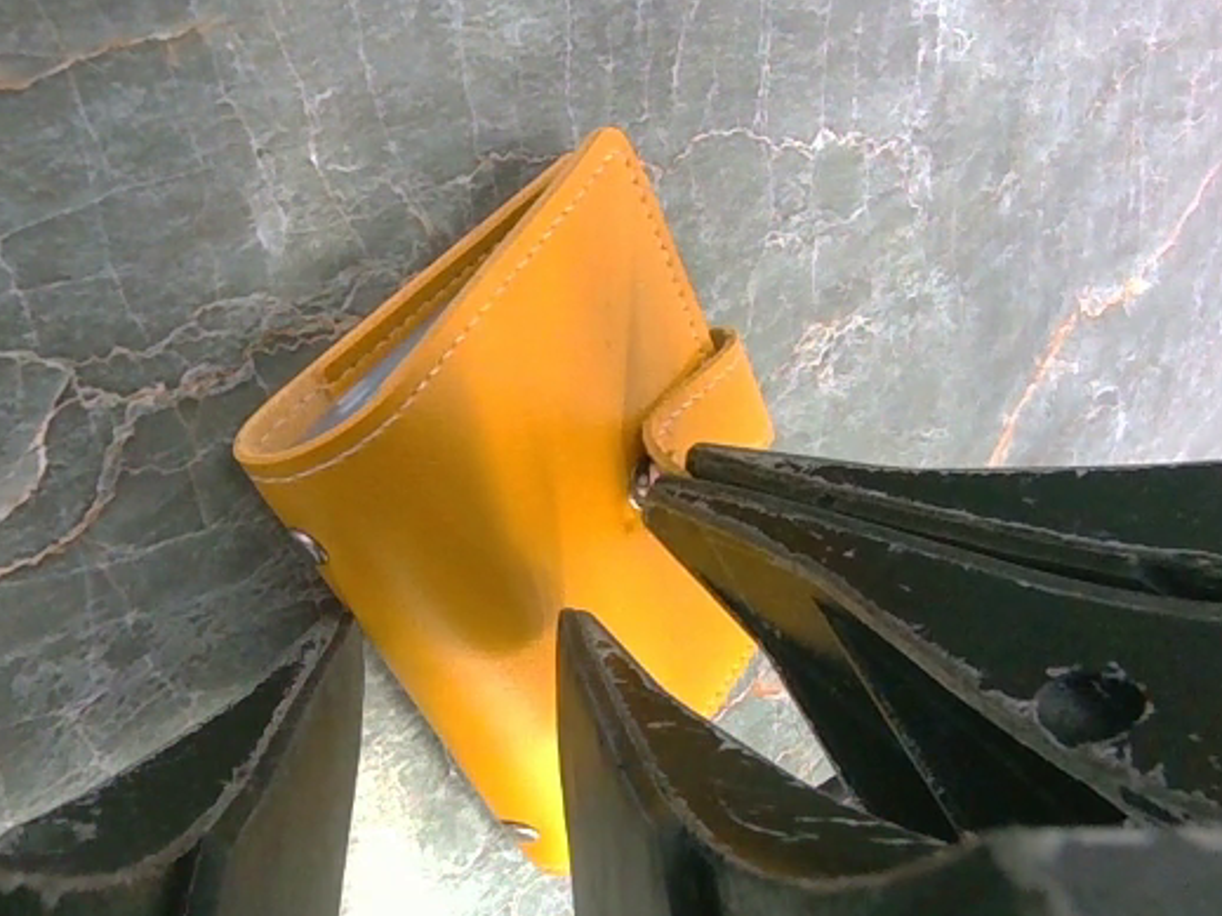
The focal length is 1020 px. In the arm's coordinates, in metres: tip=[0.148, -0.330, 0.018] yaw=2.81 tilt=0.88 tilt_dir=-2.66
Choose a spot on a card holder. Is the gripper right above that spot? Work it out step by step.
Card holder: pixel (457, 443)
Going straight down, the gripper lands at: (450, 639)
Error right in the image: about -0.004 m
Error up in the image: about 0.031 m
Image right, in the arm's axes = (cos(yaw), sin(yaw)) = (cos(2.81), sin(2.81)) = (-0.946, 0.326)
Image up, in the arm's axes = (-sin(yaw), cos(yaw)) = (-0.326, -0.946)
Move = error right * image right + error up * image up = -0.004 * (-0.946, 0.326) + 0.031 * (-0.326, -0.946) = (-0.006, -0.031) m
New position = tip + move = (0.148, -0.330) + (-0.006, -0.031) = (0.142, -0.361) m
Length of the move = sqrt((-0.006)^2 + (-0.031)^2) = 0.032 m
Lined up (within 0.02 m)? 0.032 >= 0.02, so no
